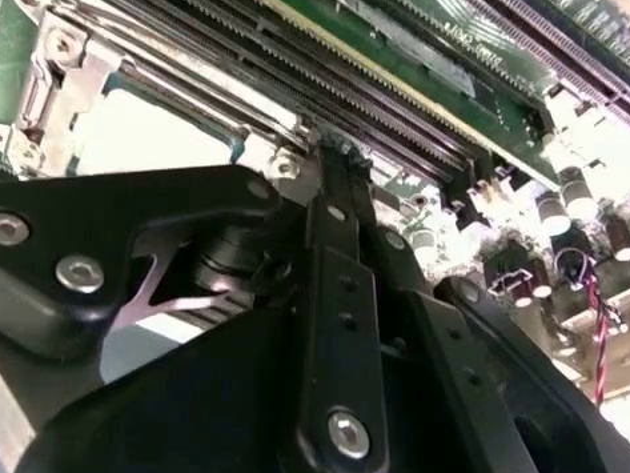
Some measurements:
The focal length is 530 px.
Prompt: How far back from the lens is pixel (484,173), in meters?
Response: Around 0.147 m

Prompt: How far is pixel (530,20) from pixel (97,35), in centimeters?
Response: Around 10.5 cm

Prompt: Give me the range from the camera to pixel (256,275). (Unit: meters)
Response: Around 0.111 m

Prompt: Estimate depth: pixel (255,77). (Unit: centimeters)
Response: Around 14.1 cm

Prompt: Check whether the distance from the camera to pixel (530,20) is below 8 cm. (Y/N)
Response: N

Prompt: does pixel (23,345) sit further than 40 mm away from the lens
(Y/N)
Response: Y

